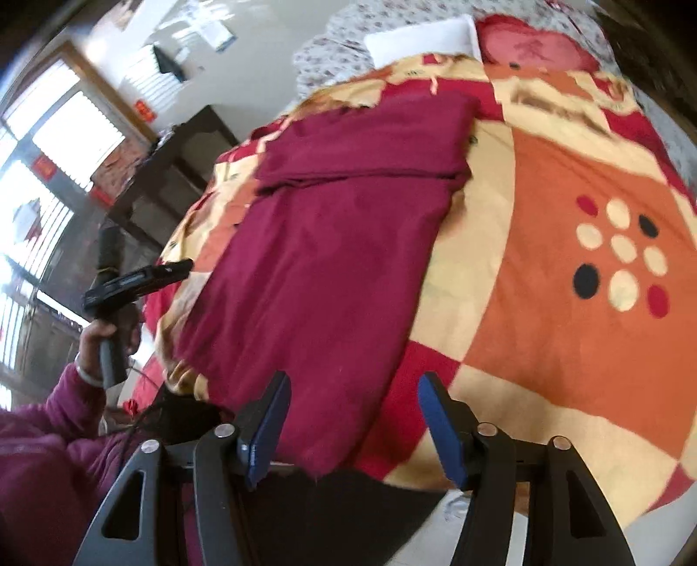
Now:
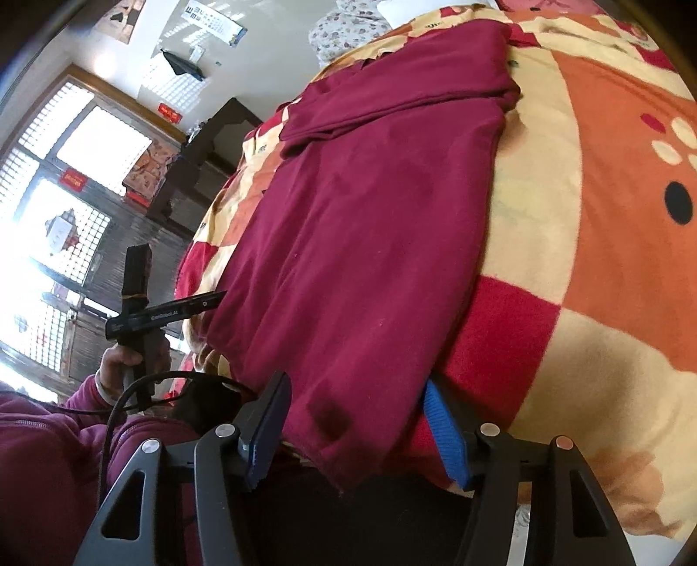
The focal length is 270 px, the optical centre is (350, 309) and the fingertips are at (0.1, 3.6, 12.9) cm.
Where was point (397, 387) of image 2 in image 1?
[351, 413]
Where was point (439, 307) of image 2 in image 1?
[378, 361]
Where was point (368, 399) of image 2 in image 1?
[331, 421]
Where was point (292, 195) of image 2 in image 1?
[264, 240]
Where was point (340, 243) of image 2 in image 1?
[306, 298]
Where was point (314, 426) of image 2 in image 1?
[294, 437]
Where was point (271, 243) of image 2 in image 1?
[246, 285]
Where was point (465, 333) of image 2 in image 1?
[394, 378]
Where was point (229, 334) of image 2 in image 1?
[208, 360]
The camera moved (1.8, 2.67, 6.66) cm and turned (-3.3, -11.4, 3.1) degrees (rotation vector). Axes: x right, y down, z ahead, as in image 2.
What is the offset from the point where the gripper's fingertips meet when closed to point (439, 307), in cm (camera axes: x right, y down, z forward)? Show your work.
In image 1: (378, 361)
Lens distortion: small
Without the rotation = (378, 361) rotated by (3.3, 11.4, -3.1) degrees = (436, 344)
Parallax in y = 344 - 307 = 37 px
Pixels from centre = 344 - 309 = 35 px
Depth = (focal length * move down - pixels from centre * move ahead) / parallax = (270 * 2.67 - 35 * 6.66) / 37 = (720.9 - 233.1) / 37 = 487.8 / 37 = 13.2 cm
Right of the camera = (x - centre x) * depth / focal length = (439 - 350) * 13.2 / 270 = 4.4 cm
Down from the camera = (y - centre y) * depth / focal length = (307 - 309) * 13.2 / 270 = -0.1 cm
Offset = (right, down, depth) - fingertips = (4.4, -0.1, 13.2) - (0.1, 3.6, 12.9) = (4.3, -3.7, 0.3) cm
Between the fingers? no
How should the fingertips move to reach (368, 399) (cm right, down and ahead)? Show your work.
In image 1: (331, 421)
Lens distortion: too large to triangulate
Depth: about 14.0 cm
Right of the camera: about 1.0 cm
Down from the camera: about 4.9 cm
Offset = (right, down, depth) - fingertips = (1.0, 4.9, 14.0) - (0.1, 3.6, 12.9) = (0.9, 1.3, 1.1) cm
Between the fingers? maybe
